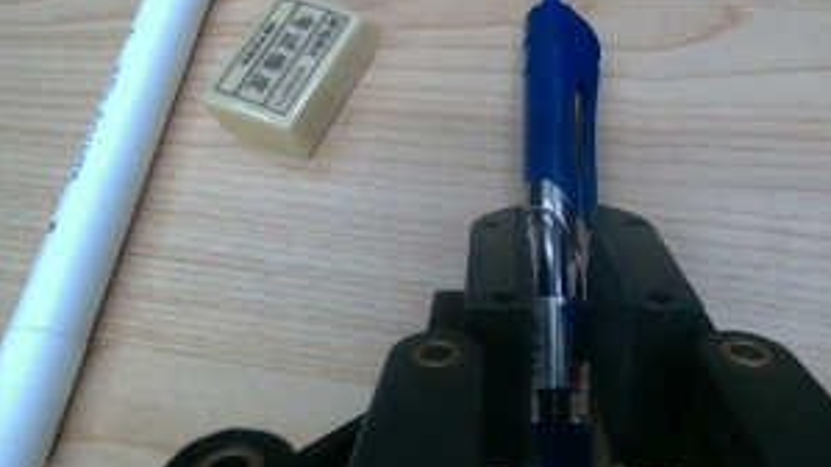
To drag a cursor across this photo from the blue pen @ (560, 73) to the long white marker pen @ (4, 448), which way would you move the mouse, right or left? left
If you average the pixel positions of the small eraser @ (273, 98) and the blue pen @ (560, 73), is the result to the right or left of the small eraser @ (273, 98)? right
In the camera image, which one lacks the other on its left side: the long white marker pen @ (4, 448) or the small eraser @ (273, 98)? the long white marker pen
